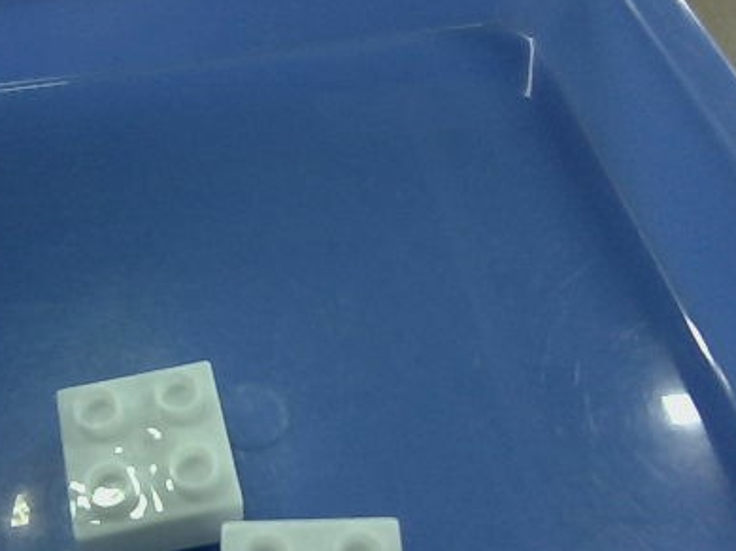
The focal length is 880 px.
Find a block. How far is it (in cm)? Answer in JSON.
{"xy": [151, 472], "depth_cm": 17.3}
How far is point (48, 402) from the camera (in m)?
0.201
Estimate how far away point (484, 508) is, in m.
0.187
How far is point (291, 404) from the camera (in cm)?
20.1
